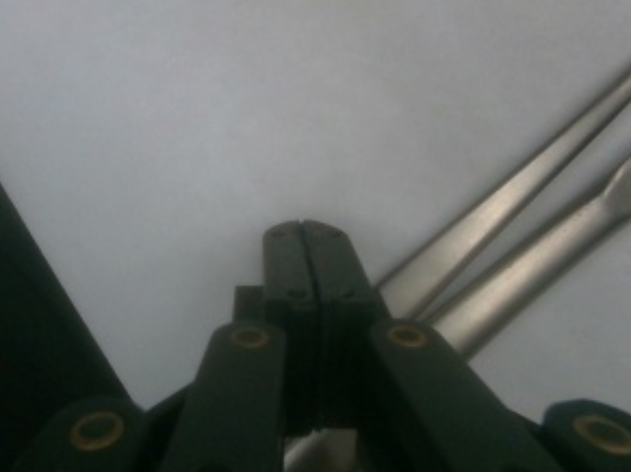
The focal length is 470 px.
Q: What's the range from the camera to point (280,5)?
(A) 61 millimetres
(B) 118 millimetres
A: B
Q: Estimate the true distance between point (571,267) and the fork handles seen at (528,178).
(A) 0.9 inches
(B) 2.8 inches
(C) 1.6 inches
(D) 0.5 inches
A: A
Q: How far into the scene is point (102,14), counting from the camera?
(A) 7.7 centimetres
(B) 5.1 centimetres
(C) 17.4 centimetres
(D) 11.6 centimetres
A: D
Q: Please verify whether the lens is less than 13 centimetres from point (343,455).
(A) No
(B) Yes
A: B
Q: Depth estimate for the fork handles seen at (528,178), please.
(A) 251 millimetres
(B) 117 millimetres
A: B
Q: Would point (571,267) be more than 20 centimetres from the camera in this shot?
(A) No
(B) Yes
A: A
